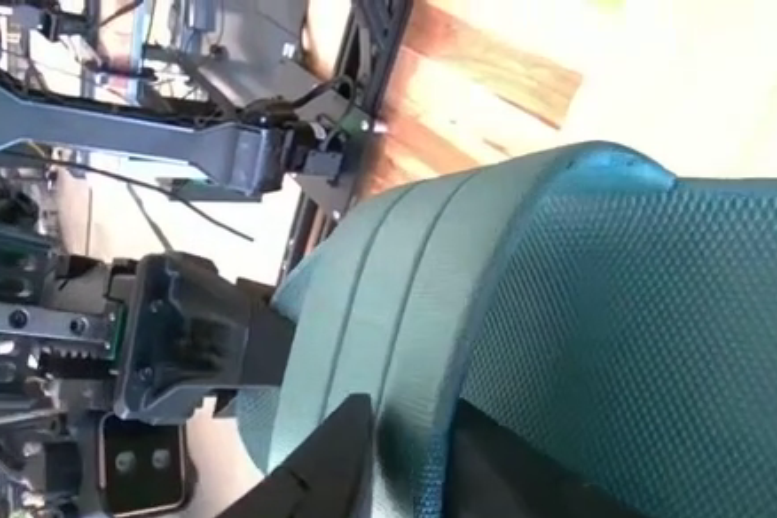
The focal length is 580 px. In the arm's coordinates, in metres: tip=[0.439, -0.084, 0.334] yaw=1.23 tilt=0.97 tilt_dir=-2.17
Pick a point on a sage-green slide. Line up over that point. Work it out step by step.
Sage-green slide: at (669, 318)
Spot straight below the gripper: (507, 403)
Offset right in the image: about 0.027 m
Offset up in the image: about 0.020 m
Image right, in the arm's axes = (cos(yaw), sin(yaw)) = (cos(1.23), sin(1.23)) = (0.334, 0.942)
Image up, in the arm's axes = (-sin(yaw), cos(yaw)) = (-0.942, 0.334)
Move = offset right * image right + offset up * image up = 0.027 * (0.334, 0.942) + 0.020 * (-0.942, 0.334) = (-0.010, 0.032) m
New position = tip + move = (0.439, -0.084) + (-0.010, 0.032) = (0.429, -0.052) m
Length of the move = sqrt((-0.010)^2 + 0.032^2) = 0.034 m
Already lined up (within 0.02 m)? 0.034 >= 0.02, so no
